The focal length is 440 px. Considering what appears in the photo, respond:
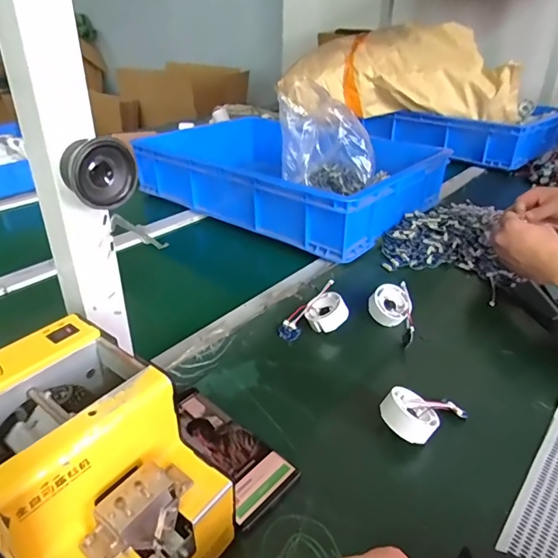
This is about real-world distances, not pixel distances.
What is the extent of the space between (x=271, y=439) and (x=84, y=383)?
0.622ft

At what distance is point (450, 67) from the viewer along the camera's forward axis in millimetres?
1224

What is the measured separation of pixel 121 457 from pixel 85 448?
0.160ft

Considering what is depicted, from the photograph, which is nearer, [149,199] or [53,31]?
[53,31]

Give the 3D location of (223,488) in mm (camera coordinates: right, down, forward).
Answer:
(-39, 148, 312)

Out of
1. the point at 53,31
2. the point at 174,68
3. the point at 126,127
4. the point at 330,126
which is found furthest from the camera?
the point at 126,127

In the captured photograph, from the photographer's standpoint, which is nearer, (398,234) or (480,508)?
(480,508)

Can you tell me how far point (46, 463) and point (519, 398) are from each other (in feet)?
1.564

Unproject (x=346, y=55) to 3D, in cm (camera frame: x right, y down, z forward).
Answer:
(19.2, -63.2, 124.5)

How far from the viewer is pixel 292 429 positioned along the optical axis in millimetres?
452

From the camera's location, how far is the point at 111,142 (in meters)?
0.336

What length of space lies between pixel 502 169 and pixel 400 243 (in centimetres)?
58.6

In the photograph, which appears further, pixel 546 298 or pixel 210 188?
pixel 210 188

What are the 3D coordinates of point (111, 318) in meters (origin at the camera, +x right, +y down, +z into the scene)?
(-0.160, 0.038, 0.421)

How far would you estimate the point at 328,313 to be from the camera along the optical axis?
1.901ft

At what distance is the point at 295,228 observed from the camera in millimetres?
791

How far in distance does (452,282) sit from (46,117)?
24.74 inches

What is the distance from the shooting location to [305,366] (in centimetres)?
54.3

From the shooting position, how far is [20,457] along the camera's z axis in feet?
0.783

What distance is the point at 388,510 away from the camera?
0.386 metres

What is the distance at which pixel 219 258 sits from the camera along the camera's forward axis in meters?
0.978

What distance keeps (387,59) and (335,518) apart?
47.91 inches

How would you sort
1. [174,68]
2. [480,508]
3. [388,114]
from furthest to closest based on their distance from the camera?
[174,68], [388,114], [480,508]
